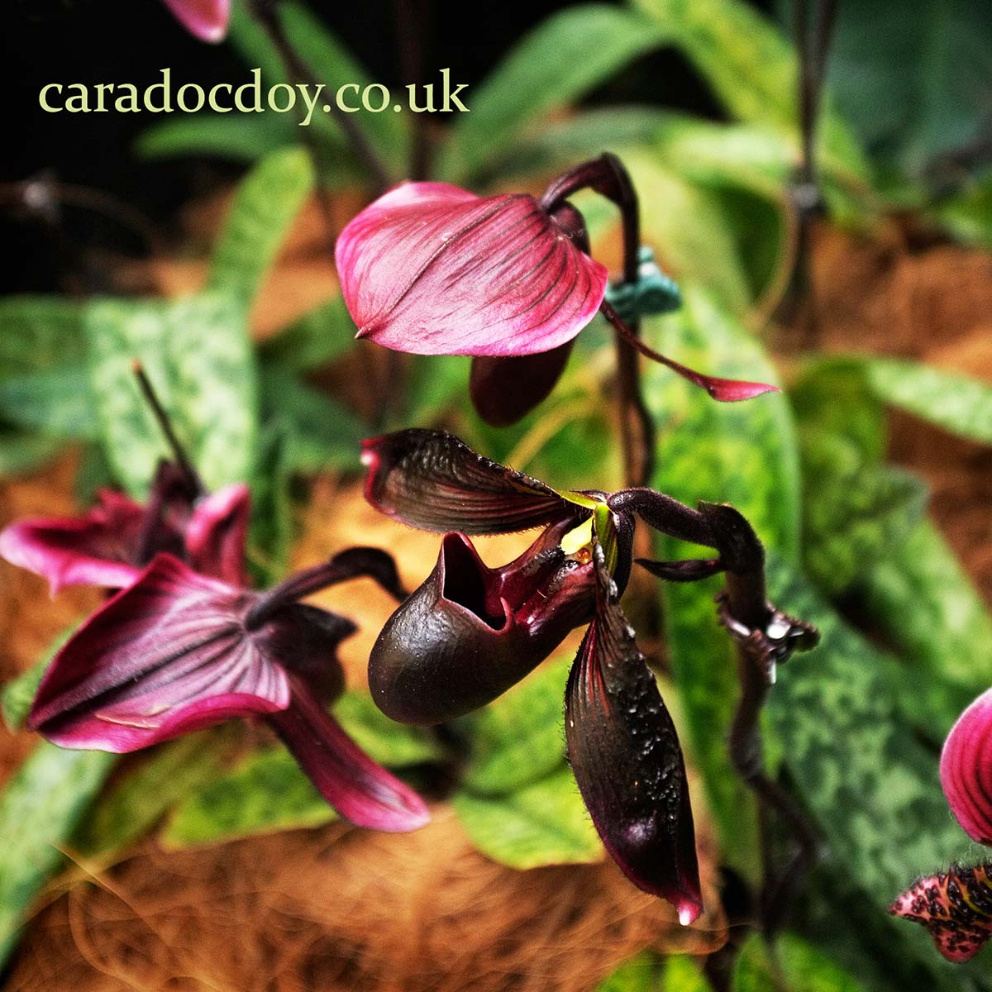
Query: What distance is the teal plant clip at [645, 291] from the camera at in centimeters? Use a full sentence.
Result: The teal plant clip at [645, 291] appears at a camera distance of 30.5 cm.
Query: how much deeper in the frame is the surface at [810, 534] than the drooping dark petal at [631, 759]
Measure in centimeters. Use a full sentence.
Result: Relative to the drooping dark petal at [631, 759], the surface at [810, 534] is further back by 16.1 cm.
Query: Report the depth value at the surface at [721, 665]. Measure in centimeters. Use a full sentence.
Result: The scene depth at the surface at [721, 665] is 33.5 cm.
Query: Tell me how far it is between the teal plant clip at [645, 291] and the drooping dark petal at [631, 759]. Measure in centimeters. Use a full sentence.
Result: The vector from the teal plant clip at [645, 291] to the drooping dark petal at [631, 759] has a length of 10.7 cm.
